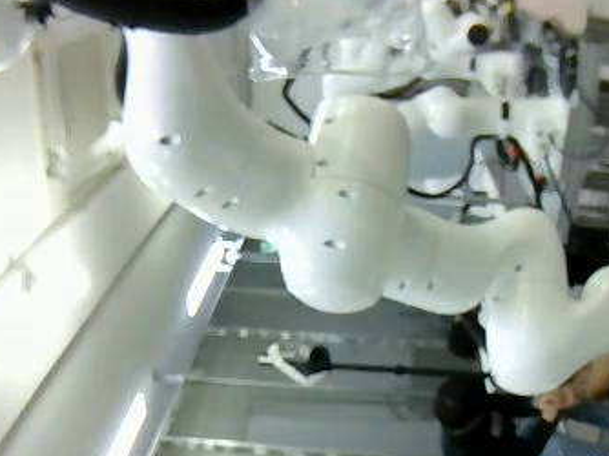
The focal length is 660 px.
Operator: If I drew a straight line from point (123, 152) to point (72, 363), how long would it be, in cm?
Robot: ~117.6 cm
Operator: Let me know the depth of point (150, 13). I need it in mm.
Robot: Close to 273 mm.
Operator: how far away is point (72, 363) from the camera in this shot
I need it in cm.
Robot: 290.6 cm from the camera.
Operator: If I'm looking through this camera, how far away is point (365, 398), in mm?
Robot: 4294 mm, roughly.
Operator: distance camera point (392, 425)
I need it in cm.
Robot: That's 408.9 cm.
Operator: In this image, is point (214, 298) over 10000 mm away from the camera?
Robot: no
